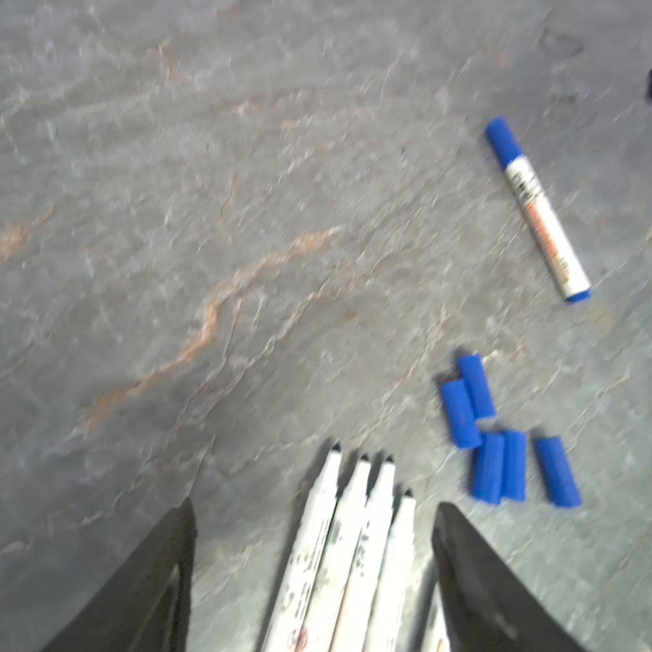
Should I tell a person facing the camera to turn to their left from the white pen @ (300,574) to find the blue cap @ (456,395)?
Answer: yes
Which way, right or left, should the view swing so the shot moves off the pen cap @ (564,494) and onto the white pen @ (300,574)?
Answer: left
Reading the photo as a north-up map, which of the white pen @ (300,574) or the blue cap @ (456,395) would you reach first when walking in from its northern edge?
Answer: the blue cap
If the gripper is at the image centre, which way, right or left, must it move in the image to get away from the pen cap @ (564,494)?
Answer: left
